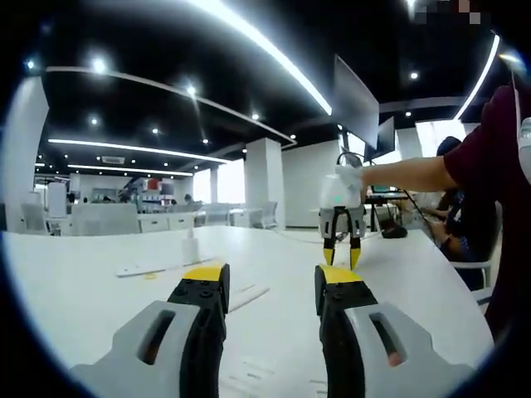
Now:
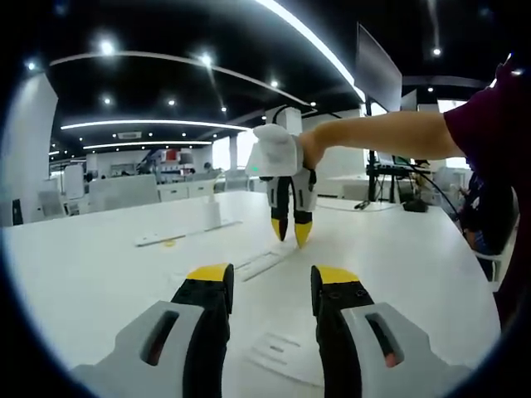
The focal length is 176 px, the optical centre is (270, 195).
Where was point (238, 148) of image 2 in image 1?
[218, 180]
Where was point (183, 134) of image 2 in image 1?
[165, 164]
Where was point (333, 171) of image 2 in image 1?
[313, 203]
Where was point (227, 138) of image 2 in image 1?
[208, 171]
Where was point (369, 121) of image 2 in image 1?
moved
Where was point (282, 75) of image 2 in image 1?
[263, 108]
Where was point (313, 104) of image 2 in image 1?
[292, 136]
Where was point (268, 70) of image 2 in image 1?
[250, 102]
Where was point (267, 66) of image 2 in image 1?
[249, 99]
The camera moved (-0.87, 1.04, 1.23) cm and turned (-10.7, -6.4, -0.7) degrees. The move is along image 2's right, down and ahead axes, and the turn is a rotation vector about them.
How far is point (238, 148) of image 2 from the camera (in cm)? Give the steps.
Same point in image 1: (218, 180)
Lens distortion: small
Without the rotation = (218, 180) rotated by (10.7, 6.4, 0.7) degrees = (238, 146)
Parallax in y = 146 - 148 = -2 px, too small to triangulate
Estimated depth ≈ 579.9 cm
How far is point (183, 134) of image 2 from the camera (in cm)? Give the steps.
Same point in image 1: (165, 164)
Lens distortion: too large to triangulate
Estimated depth ≈ 560.1 cm
